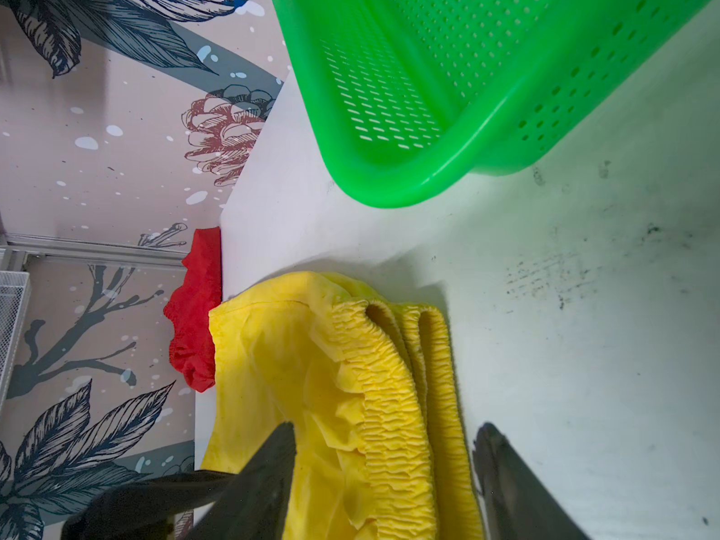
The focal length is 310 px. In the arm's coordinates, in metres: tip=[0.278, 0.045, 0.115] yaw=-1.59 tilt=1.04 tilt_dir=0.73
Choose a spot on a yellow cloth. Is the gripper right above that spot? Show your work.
Yellow cloth: at (379, 433)
Going straight down, the gripper lands at: (532, 394)
Error right in the image ≈ -0.083 m
Error up in the image ≈ -0.028 m
Image right, in the arm's axes = (cos(yaw), sin(yaw)) = (cos(-1.59), sin(-1.59)) = (-0.019, -1.000)
Image up, in the arm's axes = (-sin(yaw), cos(yaw)) = (1.000, -0.019)
Move = error right × image right + error up × image up = -0.083 × (-0.019, -1.000) + (-0.028) × (1.000, -0.019) = (-0.026, 0.084) m
Target = tip + move = (0.278, 0.045) + (-0.026, 0.084) = (0.252, 0.129) m
Distance to move = √((-0.026)² + 0.084²) = 0.088 m
Lined up (within 0.02 m)? 0.088 ≥ 0.02, so no
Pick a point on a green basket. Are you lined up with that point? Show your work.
Green basket: at (446, 85)
Going straight down, the gripper lands at: (532, 394)
Error right in the image ≈ -0.034 m
Error up in the image ≈ 0.191 m
Image right, in the arm's axes = (cos(yaw), sin(yaw)) = (cos(-1.59), sin(-1.59)) = (-0.019, -1.000)
Image up, in the arm's axes = (-sin(yaw), cos(yaw)) = (1.000, -0.019)
Move = error right × image right + error up × image up = -0.034 × (-0.019, -1.000) + 0.191 × (1.000, -0.019) = (0.192, 0.030) m
Target = tip + move = (0.278, 0.045) + (0.192, 0.030) = (0.470, 0.075) m
Distance to move = √(0.192² + 0.030²) = 0.194 m
Lined up (within 0.02 m)? 0.194 ≥ 0.02, so no
